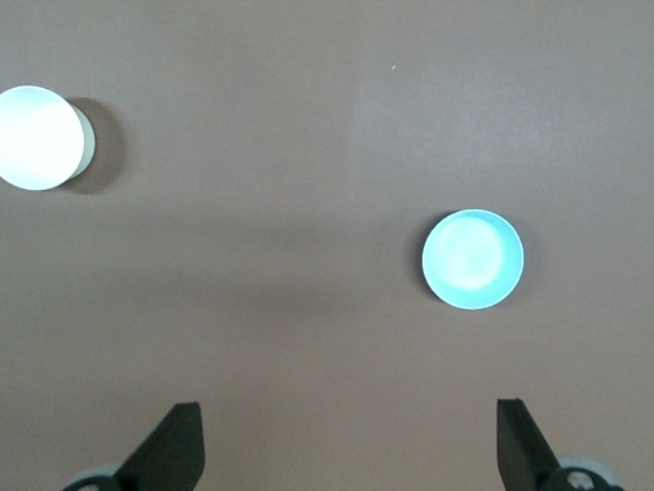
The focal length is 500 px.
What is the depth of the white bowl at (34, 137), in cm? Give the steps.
Actual size ~ 12.2 cm
Opposite edges: (6, 181), (64, 99)
Size in the image = sqrt((64 - 6)**2 + (181 - 99)**2) = 100 px
Depth = focal length * actual size / size in the image = 500 * 12.2 / 100 = 61.0 cm
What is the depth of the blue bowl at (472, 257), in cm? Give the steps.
Actual size ~ 12.2 cm
Opposite edges: (421, 259), (524, 259)
Size in the image = 524 - 421 = 103 px
Depth = focal length * actual size / size in the image = 500 * 12.2 / 103 = 59.2 cm
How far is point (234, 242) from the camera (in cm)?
63.4
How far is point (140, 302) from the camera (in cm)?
64.5
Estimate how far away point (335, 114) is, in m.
0.614
